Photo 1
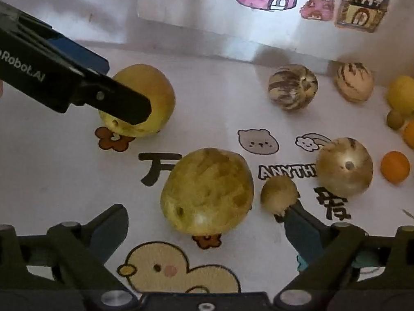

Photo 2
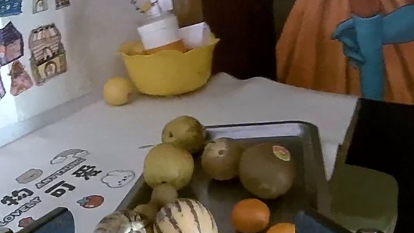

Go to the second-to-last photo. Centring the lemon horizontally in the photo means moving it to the left.
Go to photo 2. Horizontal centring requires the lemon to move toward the right.
